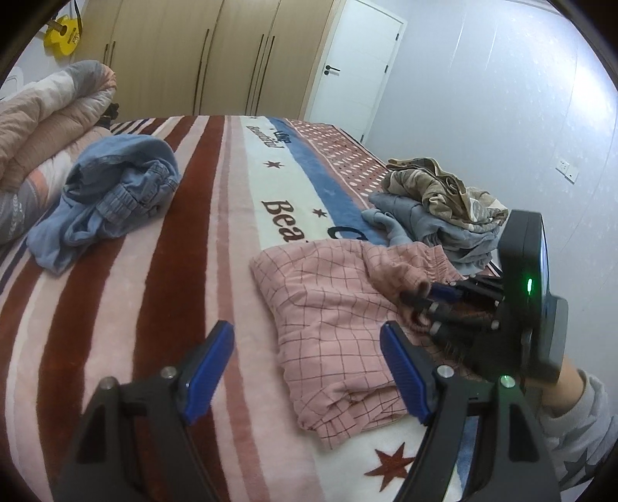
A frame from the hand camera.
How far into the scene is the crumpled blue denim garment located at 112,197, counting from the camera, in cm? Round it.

Roughly 23 centimeters.

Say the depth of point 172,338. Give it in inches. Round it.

Roughly 7 inches.

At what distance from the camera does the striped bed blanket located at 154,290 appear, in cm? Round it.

Roughly 22 centimeters.

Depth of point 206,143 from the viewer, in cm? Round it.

Roughly 59 centimeters.

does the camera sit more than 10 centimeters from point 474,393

Nope.

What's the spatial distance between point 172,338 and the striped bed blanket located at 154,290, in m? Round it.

Roughly 0.07 meters.

